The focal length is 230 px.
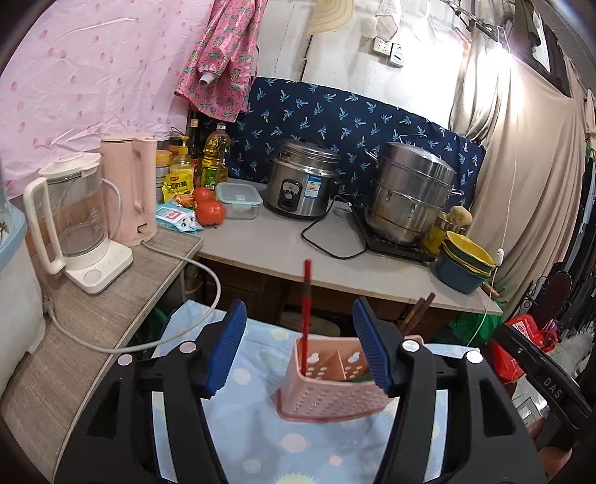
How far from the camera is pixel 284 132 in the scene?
0.941 m

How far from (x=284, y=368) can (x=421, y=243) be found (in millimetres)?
685

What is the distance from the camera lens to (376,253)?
0.749 metres

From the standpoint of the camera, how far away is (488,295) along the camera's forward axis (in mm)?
673

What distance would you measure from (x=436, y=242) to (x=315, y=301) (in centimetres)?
56.6

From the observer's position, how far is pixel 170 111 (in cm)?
70.4

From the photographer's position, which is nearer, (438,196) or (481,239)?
(438,196)

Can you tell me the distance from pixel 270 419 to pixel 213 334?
285 millimetres

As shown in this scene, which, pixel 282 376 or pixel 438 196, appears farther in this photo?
pixel 438 196

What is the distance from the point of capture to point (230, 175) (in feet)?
3.609

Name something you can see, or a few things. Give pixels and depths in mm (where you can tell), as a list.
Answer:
- blue dotted cloth [253,428]: 242 mm
- pink perforated utensil holder [328,384]: 205 mm
- grey counter [283,253]: 613 mm
- steel steamer pot [410,194]: 650 mm
- rice cooker [304,186]: 748 mm
- red chopstick [306,309]

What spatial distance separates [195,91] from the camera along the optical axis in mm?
677

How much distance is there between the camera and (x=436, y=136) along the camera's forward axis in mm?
859

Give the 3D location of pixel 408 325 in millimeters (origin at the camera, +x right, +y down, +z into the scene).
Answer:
(143, 110, 260)

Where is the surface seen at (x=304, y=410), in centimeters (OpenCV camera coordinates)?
(0.8, 23.0, 25.1)

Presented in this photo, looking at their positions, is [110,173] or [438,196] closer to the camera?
[110,173]

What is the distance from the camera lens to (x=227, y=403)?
26.9 cm

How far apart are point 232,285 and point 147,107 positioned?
73.1 centimetres
